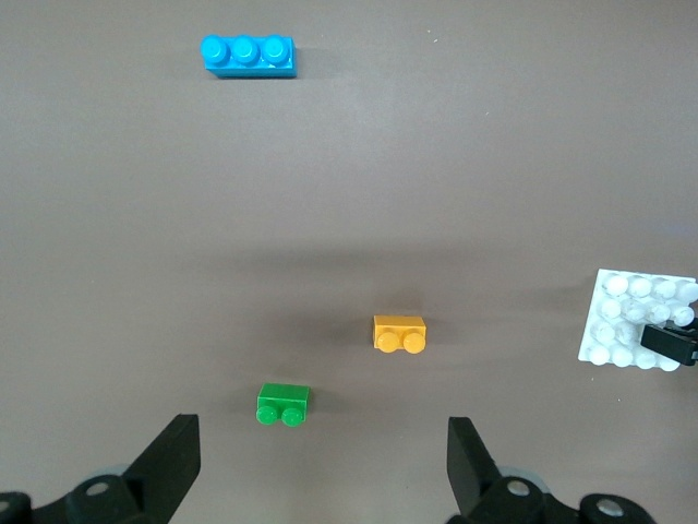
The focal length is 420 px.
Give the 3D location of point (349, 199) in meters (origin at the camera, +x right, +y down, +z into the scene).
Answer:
(-0.003, -0.083, 0.519)

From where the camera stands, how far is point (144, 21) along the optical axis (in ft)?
1.548

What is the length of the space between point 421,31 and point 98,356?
0.579 m

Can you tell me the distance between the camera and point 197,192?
0.516 meters

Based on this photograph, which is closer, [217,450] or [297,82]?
[297,82]

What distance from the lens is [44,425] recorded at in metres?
0.588

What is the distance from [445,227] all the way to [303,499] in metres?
0.445

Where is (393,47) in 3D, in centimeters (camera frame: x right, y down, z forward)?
(4.7, -25.0, 48.0)

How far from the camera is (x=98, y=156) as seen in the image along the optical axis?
505 mm

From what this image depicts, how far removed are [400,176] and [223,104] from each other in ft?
0.742

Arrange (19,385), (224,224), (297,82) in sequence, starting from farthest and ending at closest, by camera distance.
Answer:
(19,385) → (224,224) → (297,82)

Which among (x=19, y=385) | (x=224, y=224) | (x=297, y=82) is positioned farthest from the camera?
(x=19, y=385)

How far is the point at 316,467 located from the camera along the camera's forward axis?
0.608 metres

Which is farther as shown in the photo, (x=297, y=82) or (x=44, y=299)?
(x=44, y=299)

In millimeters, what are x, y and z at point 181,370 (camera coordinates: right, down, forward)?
(-232, 141, 571)

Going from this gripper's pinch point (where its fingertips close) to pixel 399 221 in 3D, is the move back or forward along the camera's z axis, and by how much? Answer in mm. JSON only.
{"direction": "forward", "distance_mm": 361}

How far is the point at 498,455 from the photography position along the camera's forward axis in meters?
0.605

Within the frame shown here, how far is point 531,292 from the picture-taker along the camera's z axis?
54.8cm

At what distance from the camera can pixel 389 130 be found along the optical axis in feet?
1.643

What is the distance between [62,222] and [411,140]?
1.453 feet

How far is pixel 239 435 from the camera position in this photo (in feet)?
1.951

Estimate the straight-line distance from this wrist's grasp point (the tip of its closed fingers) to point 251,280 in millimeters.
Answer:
399

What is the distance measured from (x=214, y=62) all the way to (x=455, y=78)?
27.0cm

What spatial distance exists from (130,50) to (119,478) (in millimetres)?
515

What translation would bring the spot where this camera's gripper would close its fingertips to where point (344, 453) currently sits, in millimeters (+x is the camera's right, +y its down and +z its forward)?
(-2, 205, 438)

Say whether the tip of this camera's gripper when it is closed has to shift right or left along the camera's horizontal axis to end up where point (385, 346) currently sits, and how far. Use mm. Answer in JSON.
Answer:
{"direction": "right", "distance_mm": 50}

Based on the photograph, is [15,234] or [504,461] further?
[504,461]
